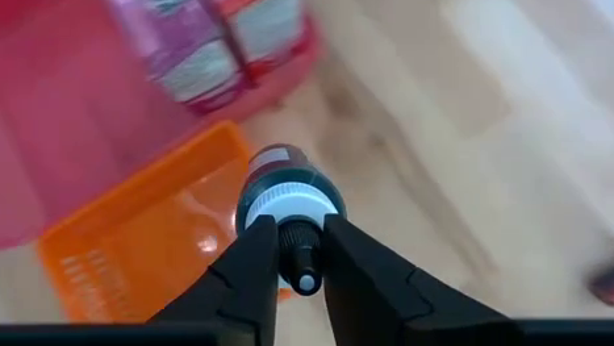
Query: is the camera less than 100 millimeters away from the spot at (69, 251)
(Y/N)
Result: N
Query: closest to cam between the small dark bottle at pixel (284, 194) and the spot at (376, 92)?
Result: Of the spot at (376, 92) and the small dark bottle at pixel (284, 194), the one nearer the lens is the small dark bottle at pixel (284, 194).
Query: Find the depth of the spot at (101, 297). (Unit: millimeters)
Result: Seen from the camera, the spot at (101, 297) lies at a depth of 281 millimeters.
Query: Along the viewing direction, how far away is the spot at (284, 38), in millimeters?
Result: The spot at (284, 38) appears at a camera distance of 243 millimeters.
Query: How distant is the spot at (69, 251) from the small dark bottle at pixel (284, 194), in millimeters?
Result: Measured in 3D, the distance from the small dark bottle at pixel (284, 194) to the spot at (69, 251) is 229 millimeters.
